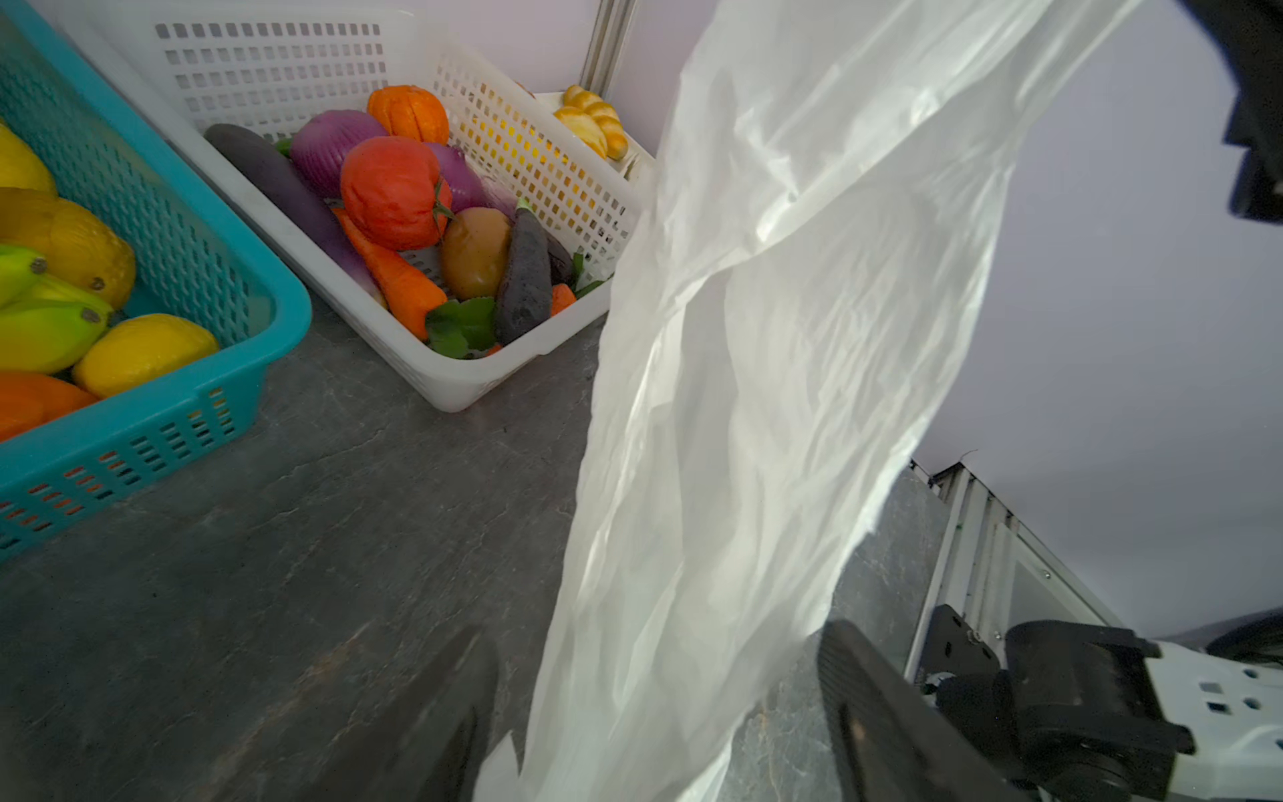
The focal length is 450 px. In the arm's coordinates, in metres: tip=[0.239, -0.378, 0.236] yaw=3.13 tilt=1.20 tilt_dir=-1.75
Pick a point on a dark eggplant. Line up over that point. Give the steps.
Dark eggplant: pixel (523, 278)
Going straight down, the gripper lands at: (485, 750)
Error right in the picture ~ -0.041 m (measured parallel to the ground, though from here the point appears right of the landing spot)
Error up in the picture ~ 0.265 m
Picture right, in the arm's axes = (cos(yaw), sin(yaw)) = (cos(3.13), sin(3.13)) = (-1.000, 0.012)
Picture up, in the arm's axes = (-sin(yaw), cos(yaw)) = (-0.012, -1.000)
Move = error right * picture right + error up * picture up = -0.041 * (-1.000, 0.012) + 0.265 * (-0.012, -1.000) = (0.038, -0.265) m
New position = tip + move = (0.239, -0.378) + (0.038, -0.265) = (0.277, -0.643) m
Length of the move = sqrt(0.038**2 + (-0.265)**2) = 0.268 m
Lined up before moving (within 0.02 m)? 0.268 >= 0.02, so no
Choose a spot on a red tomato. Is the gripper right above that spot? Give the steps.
Red tomato: pixel (393, 191)
Going straight down, the gripper lands at: (485, 750)
Error right in the picture ~ -0.138 m
Error up in the picture ~ 0.280 m
Picture right, in the arm's axes = (cos(yaw), sin(yaw)) = (cos(3.13), sin(3.13)) = (-1.000, 0.012)
Picture up, in the arm's axes = (-sin(yaw), cos(yaw)) = (-0.012, -1.000)
Move = error right * picture right + error up * picture up = -0.138 * (-1.000, 0.012) + 0.280 * (-0.012, -1.000) = (0.135, -0.282) m
New position = tip + move = (0.239, -0.378) + (0.135, -0.282) = (0.374, -0.660) m
Length of the move = sqrt(0.135**2 + (-0.282)**2) = 0.313 m
Lined up (within 0.02 m)? 0.313 >= 0.02, so no
